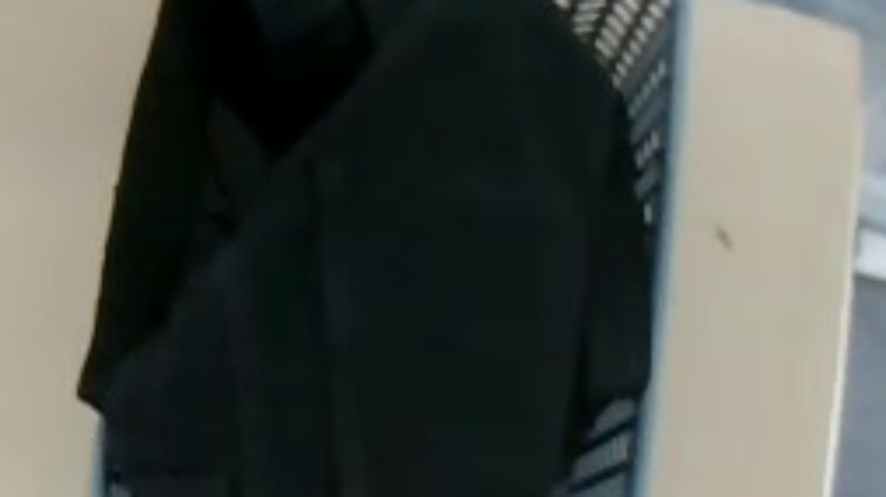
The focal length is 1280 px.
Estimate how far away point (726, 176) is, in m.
0.636
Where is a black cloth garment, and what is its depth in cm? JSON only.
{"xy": [372, 306], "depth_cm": 44.9}
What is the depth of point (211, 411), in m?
0.461
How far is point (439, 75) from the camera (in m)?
0.440
